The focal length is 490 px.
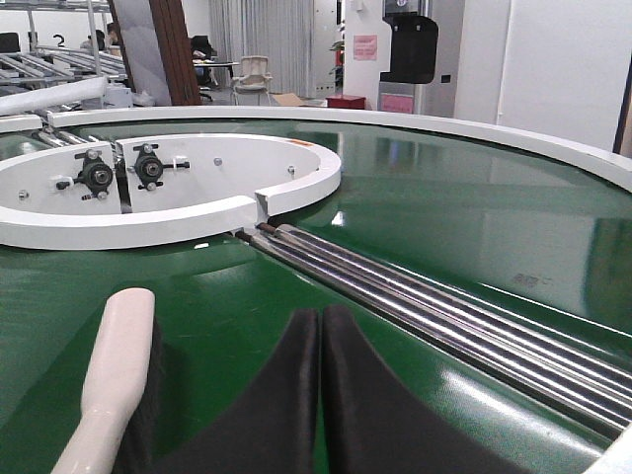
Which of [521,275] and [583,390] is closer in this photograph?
[583,390]

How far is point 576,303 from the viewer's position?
49.9cm

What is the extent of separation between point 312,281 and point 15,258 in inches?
14.36

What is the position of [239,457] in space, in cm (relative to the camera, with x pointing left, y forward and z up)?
(1.0, 6.0, -2.9)

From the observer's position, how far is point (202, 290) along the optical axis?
0.52m

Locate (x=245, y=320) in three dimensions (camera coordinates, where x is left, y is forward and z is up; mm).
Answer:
(69, 469, -97)

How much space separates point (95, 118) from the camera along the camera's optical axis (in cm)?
153.6

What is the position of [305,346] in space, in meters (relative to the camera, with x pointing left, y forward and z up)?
(0.002, 0.098, -0.025)

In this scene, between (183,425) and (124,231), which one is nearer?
(183,425)

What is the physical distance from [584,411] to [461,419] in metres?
0.09

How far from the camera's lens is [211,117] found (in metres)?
1.68

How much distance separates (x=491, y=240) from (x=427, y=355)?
29.3cm

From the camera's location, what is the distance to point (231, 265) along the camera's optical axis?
0.58 metres

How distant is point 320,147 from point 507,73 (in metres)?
2.88

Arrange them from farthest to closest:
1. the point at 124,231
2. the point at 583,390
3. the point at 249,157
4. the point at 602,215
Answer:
the point at 249,157
the point at 602,215
the point at 124,231
the point at 583,390

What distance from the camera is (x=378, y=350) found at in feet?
1.38

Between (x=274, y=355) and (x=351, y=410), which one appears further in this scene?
(x=274, y=355)

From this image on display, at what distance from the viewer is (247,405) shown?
0.252 ft

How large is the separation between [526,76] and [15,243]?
11.252 ft

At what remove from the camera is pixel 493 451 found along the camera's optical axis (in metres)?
0.32

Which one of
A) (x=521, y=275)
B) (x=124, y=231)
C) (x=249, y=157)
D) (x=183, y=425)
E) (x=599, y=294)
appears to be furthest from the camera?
(x=249, y=157)

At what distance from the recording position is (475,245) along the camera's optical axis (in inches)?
25.31

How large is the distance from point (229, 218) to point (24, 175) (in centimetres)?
48.9
